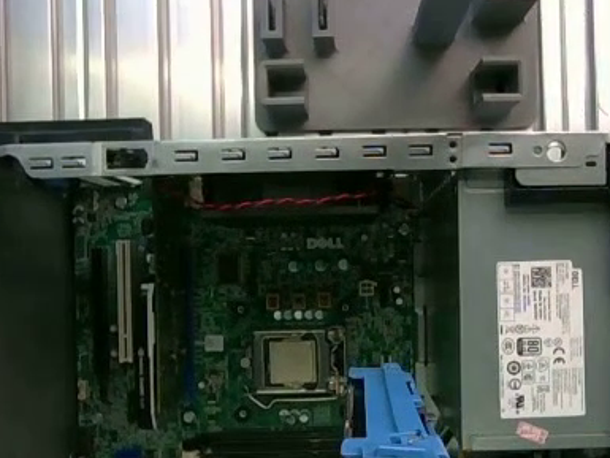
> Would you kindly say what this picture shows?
The picture shows the inside of an opened desktop computer, seen from above.
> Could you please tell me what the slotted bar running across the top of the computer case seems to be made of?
It seems to be made of silvery metal.
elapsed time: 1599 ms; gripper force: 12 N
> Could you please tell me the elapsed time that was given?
The elapsed time given is 1599 ms.
> Looking at this photo, is pixel <27, 441> farther from the camera than pixel <179, 124>? Answer yes or no.
No.
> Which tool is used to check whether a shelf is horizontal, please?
A spirit level
> When you look at this photo, can you tell me which of the two, pixel <480, 393> or pixel <216, 389>, is positioned farther away from the camera that took it? Answer in a sentence.
My answer is pixel <216, 389>.
> What's the depth to the motherboard at <278, 293>? Tell me briefly.
About 0.448 meters from the camera.
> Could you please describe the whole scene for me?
An open computer case shows a green circuit board with a square metal processor in a socket near the middle. A grey metal box with a white label is on the right, and a bright blue plastic part is at the bottom. Behind the case are a ridged, shiny surface and a dark grey piece with raised blocks.
> Compute the depth of pixel <369, 354> in camera coordinates. Tell me briefly.
0.442 meters from the camera.
